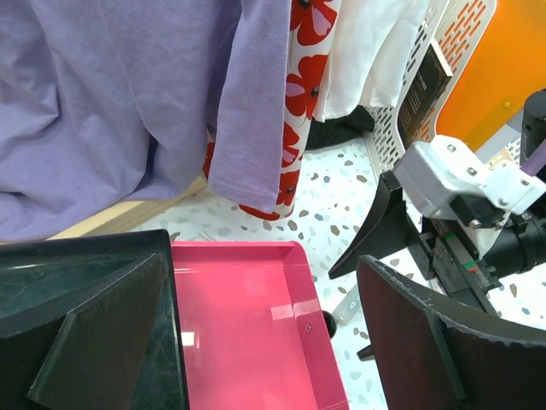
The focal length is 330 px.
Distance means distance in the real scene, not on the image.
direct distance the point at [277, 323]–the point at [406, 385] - 23.4 centimeters.
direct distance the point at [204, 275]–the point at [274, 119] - 16.2 centimeters.
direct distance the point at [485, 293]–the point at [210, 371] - 21.2 centimeters.
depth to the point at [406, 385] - 9.5 centimeters.
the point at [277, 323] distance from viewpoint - 31.8 centimeters.
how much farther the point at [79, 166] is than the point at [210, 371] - 13.5 centimeters.
